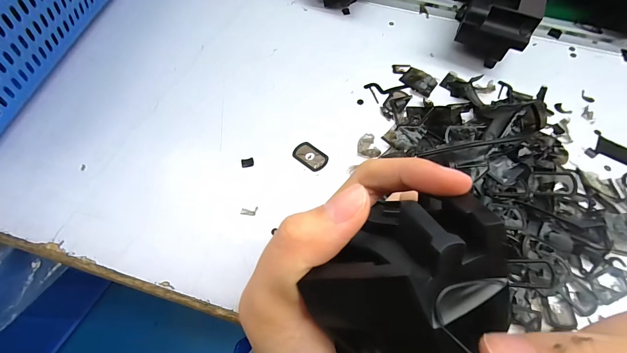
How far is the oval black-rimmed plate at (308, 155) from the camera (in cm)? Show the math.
Edge pixels: (296, 146), (324, 166)
Physical size ≈ 2.5 cm
Size in the image = sqrt((324 - 296)^2 + (166 - 146)^2) = 34 px
Focal length ≈ 280 px
Distance from the camera = focal length * physical size / size in the image = 280 * 2.5 / 34 = 20.6 cm
